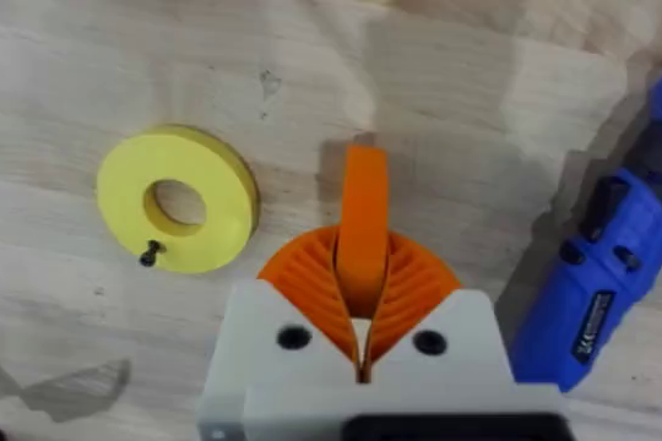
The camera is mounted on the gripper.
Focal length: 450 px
How much distance separates the camera from the tiny dark metal screw at <155, 246> in metres? Leave out the unit.
Answer:
0.265
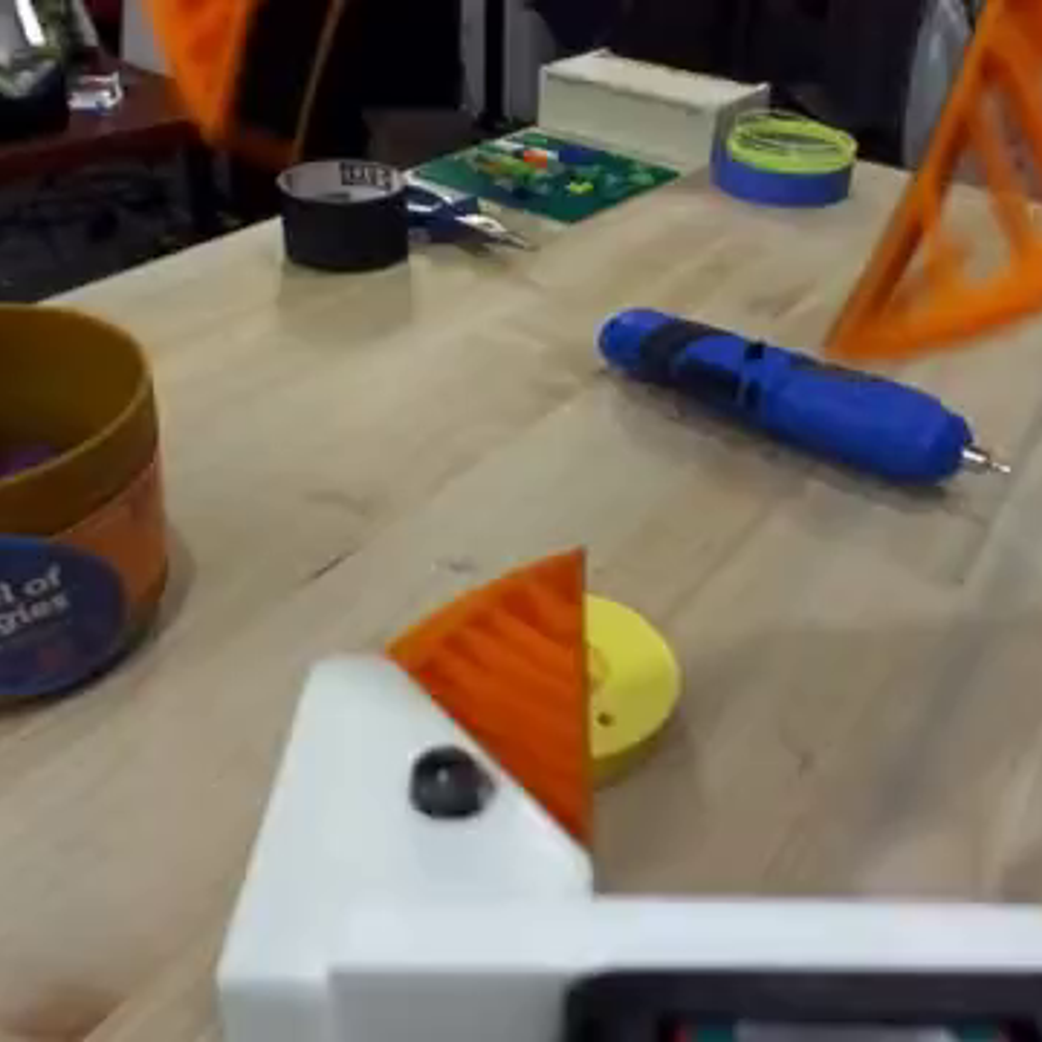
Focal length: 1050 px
How much distance separates the camera from the small dark metal screw at <450, 791> in metres? Leave out the unit.
Answer:
0.144
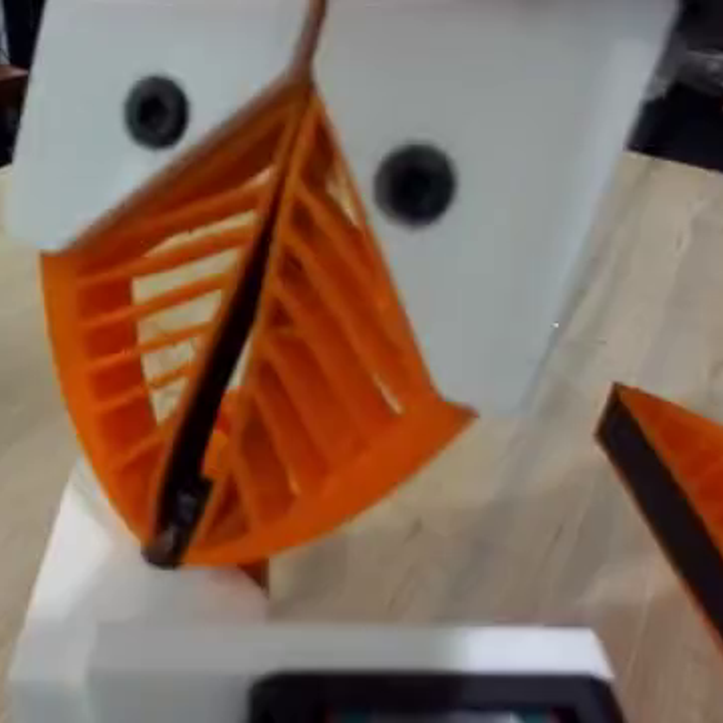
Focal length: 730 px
How much distance separates the camera from the small dark metal screw at <155, 101> in metres? Leave out the unit.
Answer:
0.130
